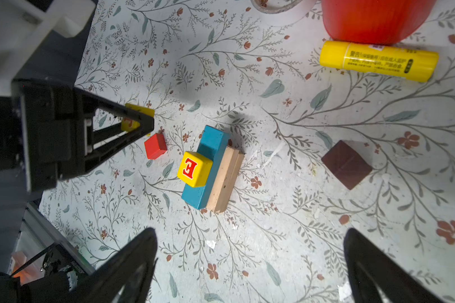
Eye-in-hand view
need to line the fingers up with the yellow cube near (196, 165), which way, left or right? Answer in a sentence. Relative to the gripper, the yellow cube near (196, 165) is on the left.
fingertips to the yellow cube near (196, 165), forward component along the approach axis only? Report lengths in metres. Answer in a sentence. Along where the gripper points, the separation between its tips and the yellow cube near (196, 165) is 0.103m.
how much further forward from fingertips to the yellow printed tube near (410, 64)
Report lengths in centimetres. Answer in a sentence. In the pointing direction, the distance still to close between the jaws and the yellow printed tube near (410, 64) is 11.0cm.
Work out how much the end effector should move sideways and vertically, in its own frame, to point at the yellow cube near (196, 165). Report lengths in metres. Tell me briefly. It's 0.057m left and 0.034m down in the gripper's frame.
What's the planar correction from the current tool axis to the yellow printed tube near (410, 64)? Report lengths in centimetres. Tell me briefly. You'd move 14.4cm right and 6.2cm up.
